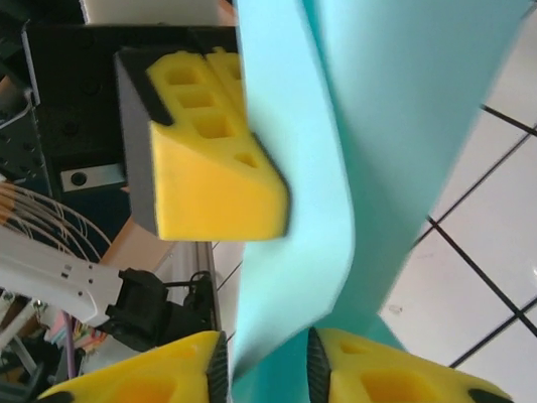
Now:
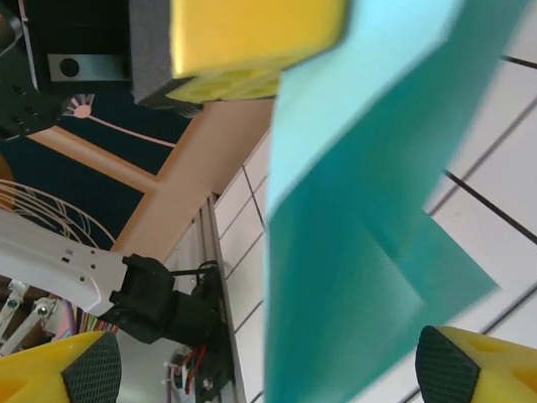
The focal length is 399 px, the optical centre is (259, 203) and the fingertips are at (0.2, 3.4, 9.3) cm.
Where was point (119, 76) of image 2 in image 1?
[120, 178]
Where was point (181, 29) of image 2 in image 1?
[163, 211]
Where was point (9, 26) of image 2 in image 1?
[21, 94]
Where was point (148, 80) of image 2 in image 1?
[141, 219]
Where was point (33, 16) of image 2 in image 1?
[47, 146]
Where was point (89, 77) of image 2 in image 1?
[95, 183]
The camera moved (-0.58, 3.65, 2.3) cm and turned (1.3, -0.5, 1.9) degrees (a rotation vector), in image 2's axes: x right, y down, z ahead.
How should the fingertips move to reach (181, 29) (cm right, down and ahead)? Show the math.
Match in image 1: (163, 211)
Lens distortion: small
Corrected for the turn = (163, 211) rotated by (-1.3, 0.5, -1.9) degrees = (167, 223)
Parallax in y = 223 − 29 = 194 px
Pixels from centre = 223 − 203 = 20 px
Depth = (focal length × move down − pixels from centre × move ahead) / parallax = (399 × 3.65 − 20 × 2.3) / 194 = (1456.35 − 46) / 194 = 1410.35 / 194 = 7.3 cm
Right of the camera = (x − centre x) × depth / focal length = (181 − 259) × 7.3 / 399 = -1.4 cm
Down from the camera = (y − centre y) × depth / focal length = (29 − 203) × 7.3 / 399 = -3.2 cm
From the fingertips = (right, down, depth) − fingertips = (-1.4, -3.2, 7.3) − (0.2, 3.4, 9.3) = (-1.6, -6.6, -2.0) cm
Would the fingertips close on that exact spot? no
